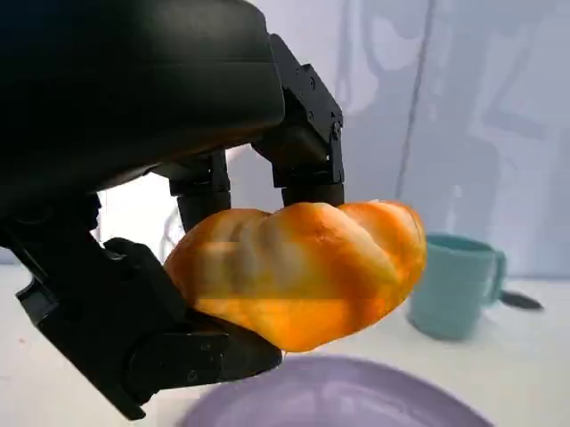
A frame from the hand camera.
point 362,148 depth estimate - 45.0 centimetres.
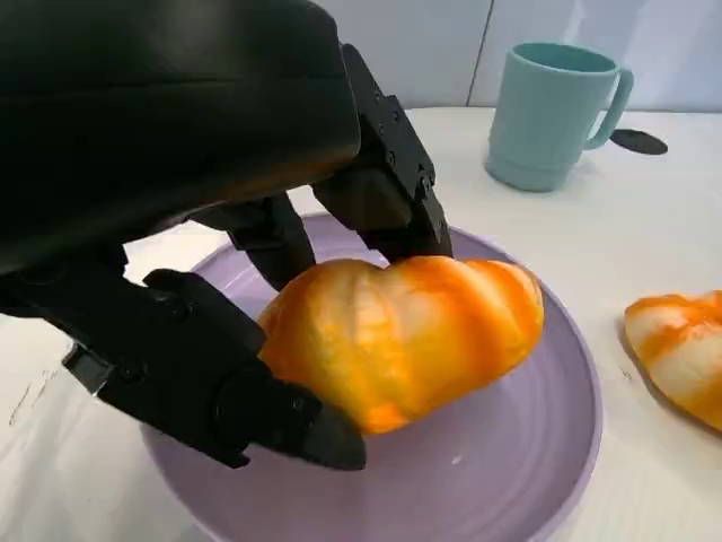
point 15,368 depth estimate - 20.3 centimetres.
